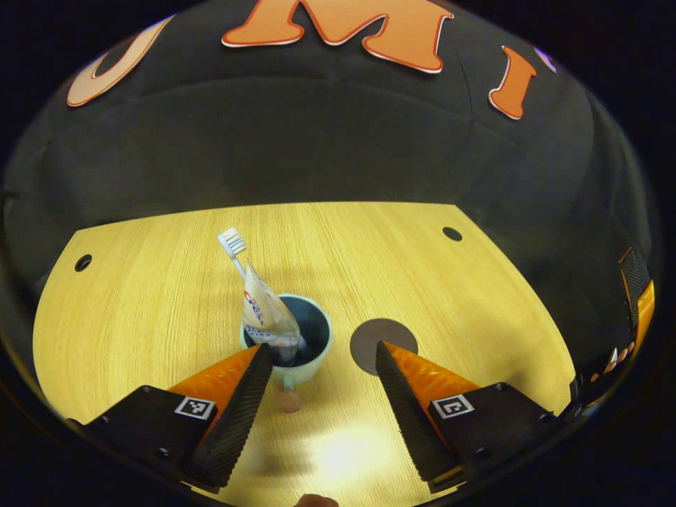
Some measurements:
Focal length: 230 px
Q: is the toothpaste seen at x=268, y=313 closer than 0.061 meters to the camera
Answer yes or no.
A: No.
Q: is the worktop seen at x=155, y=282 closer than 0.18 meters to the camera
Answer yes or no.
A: No.
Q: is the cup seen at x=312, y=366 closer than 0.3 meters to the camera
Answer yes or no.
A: Yes.
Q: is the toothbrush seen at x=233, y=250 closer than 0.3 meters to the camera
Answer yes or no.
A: Yes.
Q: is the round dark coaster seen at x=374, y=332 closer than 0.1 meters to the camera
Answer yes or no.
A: No.
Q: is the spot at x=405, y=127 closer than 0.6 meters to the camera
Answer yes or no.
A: Yes.
